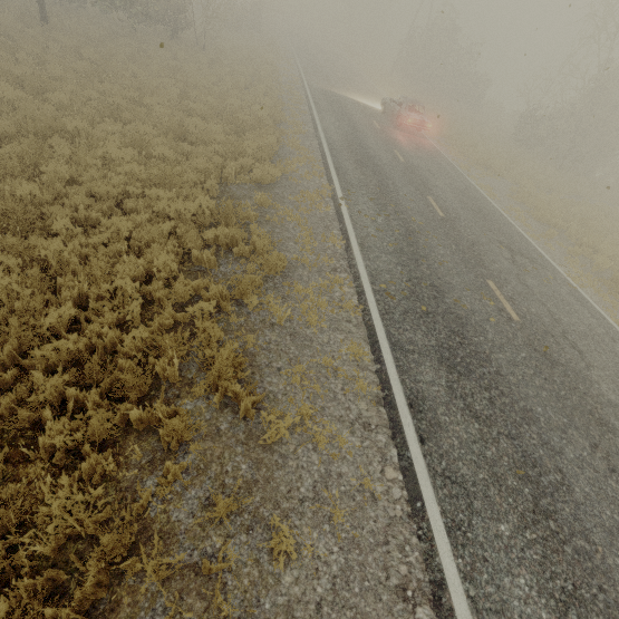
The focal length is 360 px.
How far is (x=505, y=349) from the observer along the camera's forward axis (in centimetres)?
762

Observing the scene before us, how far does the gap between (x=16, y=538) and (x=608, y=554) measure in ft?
23.1

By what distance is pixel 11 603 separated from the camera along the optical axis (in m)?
3.11

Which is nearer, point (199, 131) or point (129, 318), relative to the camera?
point (129, 318)

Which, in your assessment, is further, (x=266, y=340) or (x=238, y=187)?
(x=238, y=187)

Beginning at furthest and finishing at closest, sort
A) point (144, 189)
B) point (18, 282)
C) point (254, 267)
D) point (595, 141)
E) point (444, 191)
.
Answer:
point (595, 141)
point (444, 191)
point (144, 189)
point (254, 267)
point (18, 282)

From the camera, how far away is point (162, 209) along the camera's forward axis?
26.3ft

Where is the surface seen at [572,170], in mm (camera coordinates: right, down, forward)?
(17886, -9553, 24831)

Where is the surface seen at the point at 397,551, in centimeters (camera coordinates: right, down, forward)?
(104, 288, 445)

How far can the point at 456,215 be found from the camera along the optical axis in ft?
41.4

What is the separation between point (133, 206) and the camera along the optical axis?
8105mm

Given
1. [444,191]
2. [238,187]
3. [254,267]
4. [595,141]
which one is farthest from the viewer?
[595,141]

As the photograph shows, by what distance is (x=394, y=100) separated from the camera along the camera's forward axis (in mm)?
21932

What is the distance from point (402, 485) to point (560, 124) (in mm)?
30419

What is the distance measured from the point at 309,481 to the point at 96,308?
13.8ft

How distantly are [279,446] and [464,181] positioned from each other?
51.7ft

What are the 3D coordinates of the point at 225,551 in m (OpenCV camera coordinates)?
(-0.91, 2.60, 3.92)

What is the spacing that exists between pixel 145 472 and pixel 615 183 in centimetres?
3406

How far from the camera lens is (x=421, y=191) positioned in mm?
13501

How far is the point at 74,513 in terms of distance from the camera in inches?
147

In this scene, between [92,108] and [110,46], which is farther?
[110,46]
